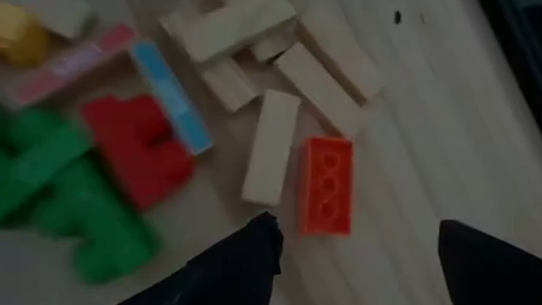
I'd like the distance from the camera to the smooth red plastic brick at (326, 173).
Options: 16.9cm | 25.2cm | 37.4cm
25.2cm
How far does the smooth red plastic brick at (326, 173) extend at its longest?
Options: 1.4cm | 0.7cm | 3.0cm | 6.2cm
6.2cm
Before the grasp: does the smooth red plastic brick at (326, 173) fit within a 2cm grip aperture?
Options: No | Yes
No
